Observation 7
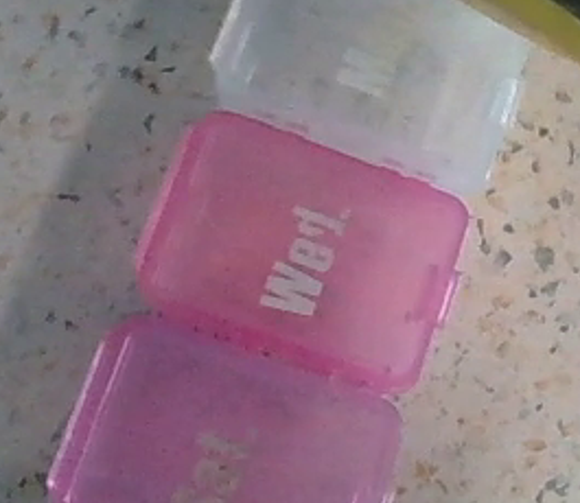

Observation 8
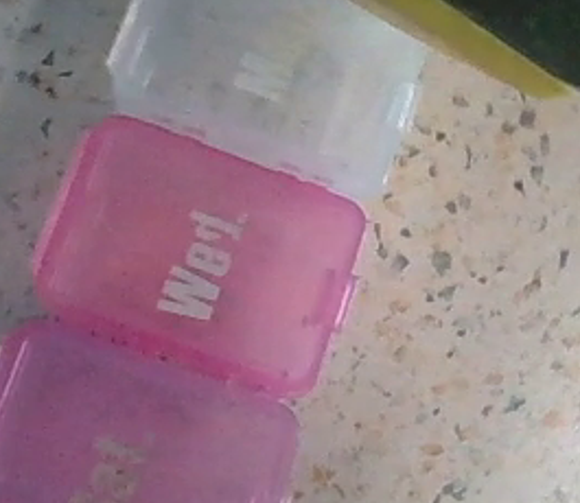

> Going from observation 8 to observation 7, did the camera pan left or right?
left
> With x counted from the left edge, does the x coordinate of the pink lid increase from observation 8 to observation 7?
yes
